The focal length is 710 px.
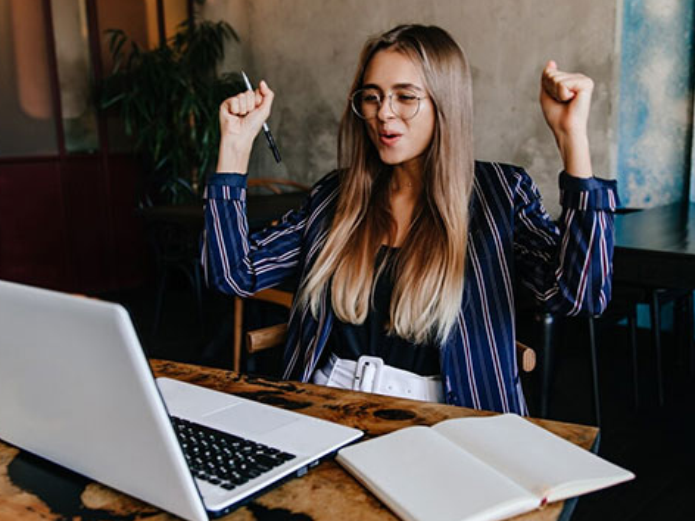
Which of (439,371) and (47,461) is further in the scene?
(439,371)

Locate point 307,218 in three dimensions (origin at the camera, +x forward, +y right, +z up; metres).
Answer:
(1.74, -0.10, 0.10)

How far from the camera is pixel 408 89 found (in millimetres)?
1456

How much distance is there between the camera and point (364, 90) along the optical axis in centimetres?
151

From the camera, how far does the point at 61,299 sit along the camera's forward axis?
2.23 ft

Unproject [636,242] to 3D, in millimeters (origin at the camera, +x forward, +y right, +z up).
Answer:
(2306, 947, 60)

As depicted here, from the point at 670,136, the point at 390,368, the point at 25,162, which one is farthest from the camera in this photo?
the point at 25,162

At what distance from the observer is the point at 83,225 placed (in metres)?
5.41

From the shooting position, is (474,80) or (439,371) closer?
(439,371)

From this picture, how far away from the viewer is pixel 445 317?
4.63ft

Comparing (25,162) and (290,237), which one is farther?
(25,162)

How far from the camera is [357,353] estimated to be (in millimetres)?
1518

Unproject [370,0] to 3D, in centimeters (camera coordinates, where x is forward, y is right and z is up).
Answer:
(480, 16, 175)

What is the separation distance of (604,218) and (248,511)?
2.87ft

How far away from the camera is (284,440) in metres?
0.96

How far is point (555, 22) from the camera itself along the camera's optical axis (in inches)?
154

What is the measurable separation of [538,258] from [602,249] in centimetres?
20

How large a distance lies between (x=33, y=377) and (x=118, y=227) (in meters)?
4.99

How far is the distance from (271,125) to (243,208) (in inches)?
164

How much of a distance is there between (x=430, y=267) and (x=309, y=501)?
72 cm

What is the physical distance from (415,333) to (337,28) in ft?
13.2

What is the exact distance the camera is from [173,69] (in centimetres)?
516

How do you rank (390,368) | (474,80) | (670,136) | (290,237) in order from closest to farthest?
(390,368)
(290,237)
(670,136)
(474,80)
